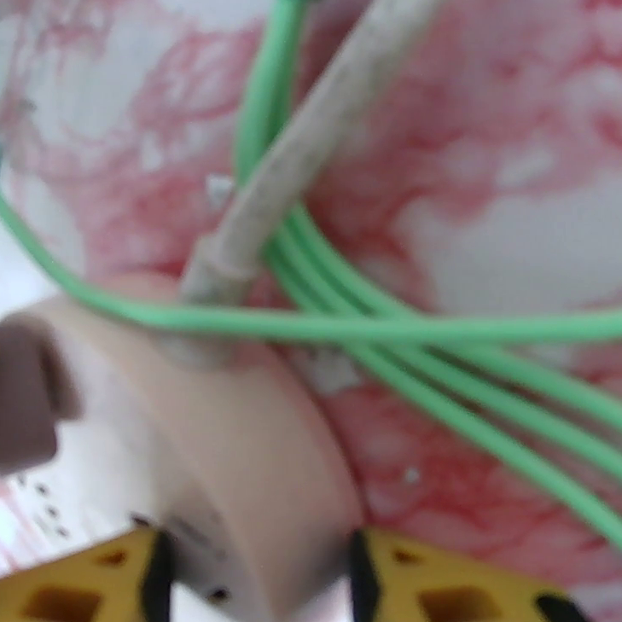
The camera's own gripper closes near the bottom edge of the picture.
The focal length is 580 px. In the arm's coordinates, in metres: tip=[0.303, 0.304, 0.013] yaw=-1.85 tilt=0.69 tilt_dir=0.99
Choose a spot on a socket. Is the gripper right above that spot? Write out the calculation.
Socket: at (264, 464)
Going straight down, the gripper lands at: (277, 564)
Gap right in the image ≈ -0.003 m
Gap up in the image ≈ 0.020 m
Image right, in the arm's axes = (cos(yaw), sin(yaw)) = (cos(-1.85), sin(-1.85)) = (-0.276, -0.961)
Image up, in the arm's axes = (-sin(yaw), cos(yaw)) = (0.961, -0.276)
Move = gap right × image right + gap up × image up = -0.003 × (-0.276, -0.961) + 0.020 × (0.961, -0.276) = (0.020, -0.003) m
Goal = tip + move = (0.303, 0.304) + (0.020, -0.003) = (0.323, 0.301) m
Distance to move = √(0.020² + (-0.003)²) = 0.02022 m
Lined up (within 0.02 m)? 0.02022 ≥ 0.02, so no
